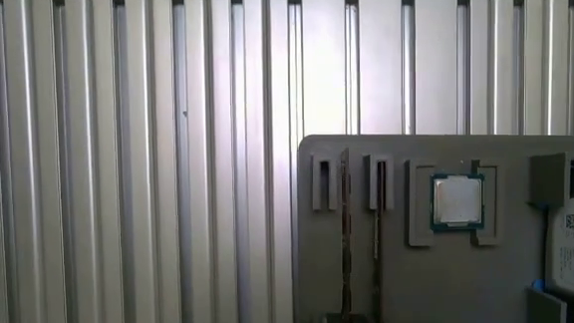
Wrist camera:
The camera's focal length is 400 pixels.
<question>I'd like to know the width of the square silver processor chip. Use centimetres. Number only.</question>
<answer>3.4</answer>
